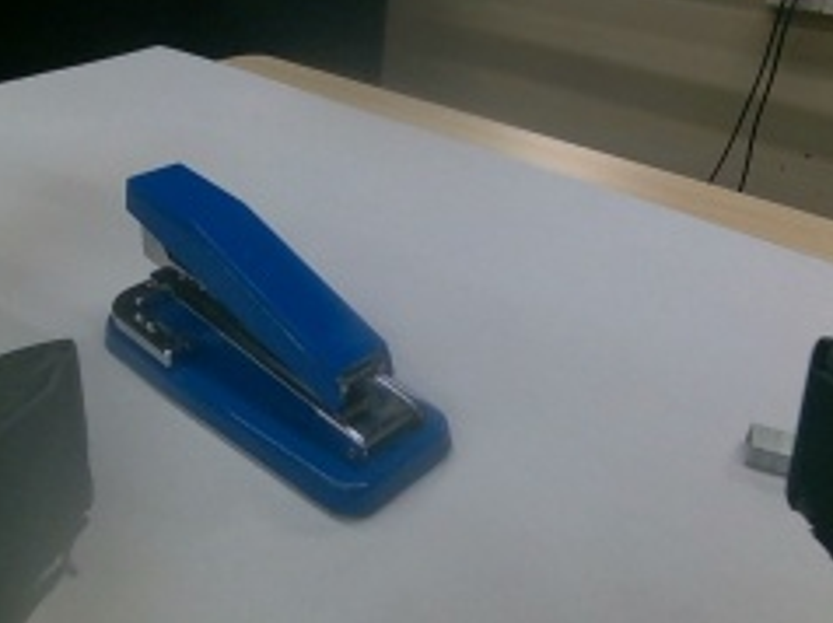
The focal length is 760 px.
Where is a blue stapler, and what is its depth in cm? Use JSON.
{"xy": [232, 327], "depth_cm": 25.2}
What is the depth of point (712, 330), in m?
0.30
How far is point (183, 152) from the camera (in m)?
0.44
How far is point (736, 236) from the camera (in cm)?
36.8
